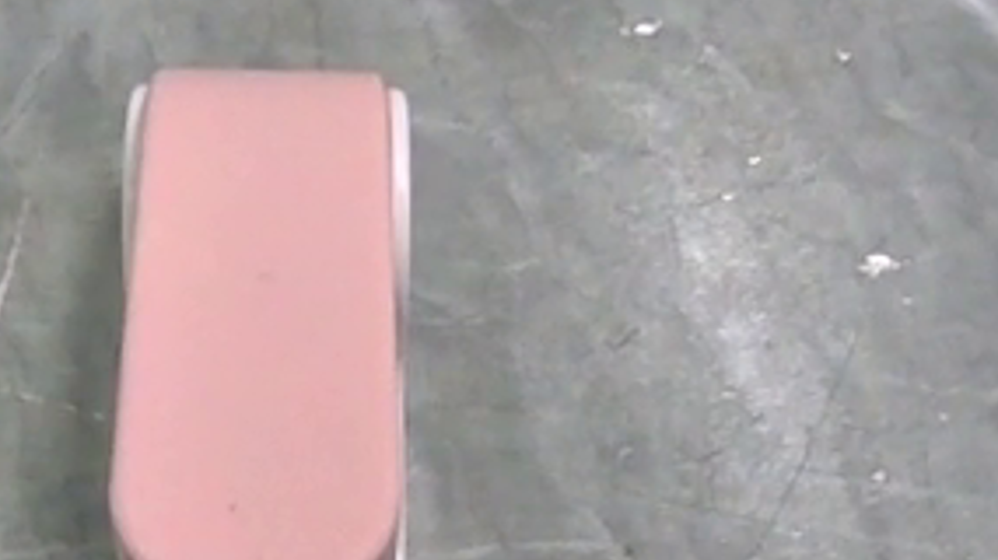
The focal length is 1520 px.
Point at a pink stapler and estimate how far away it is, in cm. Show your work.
Position in the image: (257, 484)
Edges: (118, 415), (405, 417)
Size in pixels = √((405 − 118)² + (417 − 415)²) = 287 px
True size ≈ 2.2 cm
Depth = focal length × true size / size in pixels = 1520 × 2.2 / 287 = 11.7 cm
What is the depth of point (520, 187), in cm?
17.0
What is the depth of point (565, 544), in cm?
16.1
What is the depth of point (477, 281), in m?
0.17
